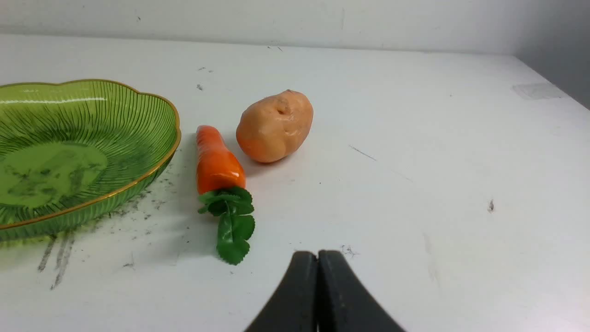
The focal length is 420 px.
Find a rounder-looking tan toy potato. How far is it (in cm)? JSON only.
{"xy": [275, 126], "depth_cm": 38.4}
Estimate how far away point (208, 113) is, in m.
0.514
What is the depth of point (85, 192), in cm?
36.9
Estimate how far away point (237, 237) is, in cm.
31.4
